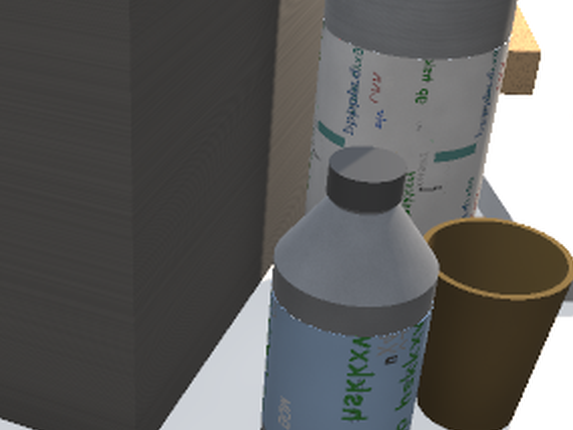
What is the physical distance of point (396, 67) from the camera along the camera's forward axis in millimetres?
494

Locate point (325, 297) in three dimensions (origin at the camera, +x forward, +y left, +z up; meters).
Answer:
(0.417, -0.015, -0.032)

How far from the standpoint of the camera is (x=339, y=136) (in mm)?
525

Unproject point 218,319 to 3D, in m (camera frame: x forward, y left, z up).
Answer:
(0.544, 0.035, -0.054)

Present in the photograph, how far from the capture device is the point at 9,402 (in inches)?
18.96

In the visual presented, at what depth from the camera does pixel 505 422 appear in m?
0.510

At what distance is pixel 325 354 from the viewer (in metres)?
0.429

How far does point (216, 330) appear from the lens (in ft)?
1.787

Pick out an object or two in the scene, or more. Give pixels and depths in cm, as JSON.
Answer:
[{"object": "bottle", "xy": [348, 330], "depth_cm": 42.1}]

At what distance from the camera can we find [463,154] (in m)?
0.523

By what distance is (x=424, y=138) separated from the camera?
0.510 metres
